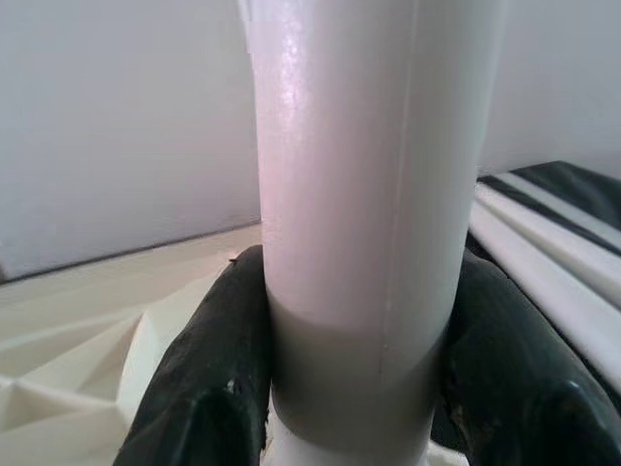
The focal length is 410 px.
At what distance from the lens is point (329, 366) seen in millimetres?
65

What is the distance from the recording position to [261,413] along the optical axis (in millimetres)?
63

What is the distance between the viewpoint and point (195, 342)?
6.1cm

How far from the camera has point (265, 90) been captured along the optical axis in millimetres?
62

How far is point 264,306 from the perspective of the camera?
2.80 inches

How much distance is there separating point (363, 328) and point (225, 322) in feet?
0.069

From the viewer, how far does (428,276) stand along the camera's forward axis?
2.37 inches

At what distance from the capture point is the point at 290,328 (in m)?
0.067

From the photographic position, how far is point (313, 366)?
67mm

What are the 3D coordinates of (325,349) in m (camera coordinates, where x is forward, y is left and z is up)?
(0.064, -0.002, -0.018)

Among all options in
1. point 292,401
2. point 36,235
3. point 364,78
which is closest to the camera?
point 364,78

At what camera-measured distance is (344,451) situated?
73mm

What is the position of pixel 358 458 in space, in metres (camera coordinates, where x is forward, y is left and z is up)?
(0.073, -0.009, -0.040)

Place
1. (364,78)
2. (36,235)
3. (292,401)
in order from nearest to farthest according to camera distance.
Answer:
(364,78)
(292,401)
(36,235)

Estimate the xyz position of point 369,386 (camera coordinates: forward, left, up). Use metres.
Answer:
(0.066, -0.010, -0.025)

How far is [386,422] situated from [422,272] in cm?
2.8

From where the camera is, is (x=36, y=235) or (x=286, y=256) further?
(x=36, y=235)

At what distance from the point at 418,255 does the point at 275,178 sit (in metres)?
0.024

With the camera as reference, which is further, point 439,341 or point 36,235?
point 36,235

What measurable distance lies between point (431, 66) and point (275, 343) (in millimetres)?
51

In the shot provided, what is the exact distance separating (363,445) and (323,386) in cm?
1.4

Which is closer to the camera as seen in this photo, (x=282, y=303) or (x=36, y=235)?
(x=282, y=303)
